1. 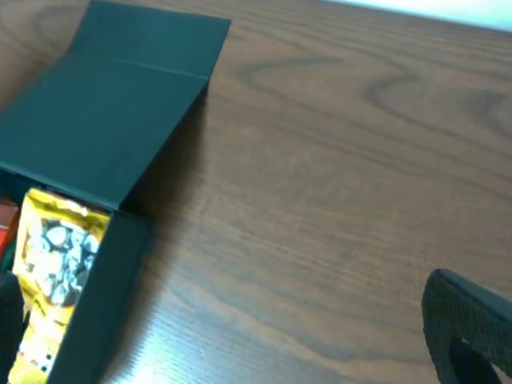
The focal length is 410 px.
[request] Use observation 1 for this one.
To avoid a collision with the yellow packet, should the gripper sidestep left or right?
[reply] right
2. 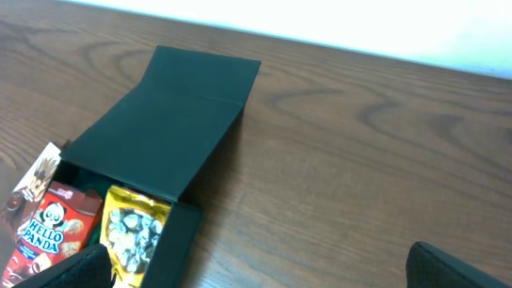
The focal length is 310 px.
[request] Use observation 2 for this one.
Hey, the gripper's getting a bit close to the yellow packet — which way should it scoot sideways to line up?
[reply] left
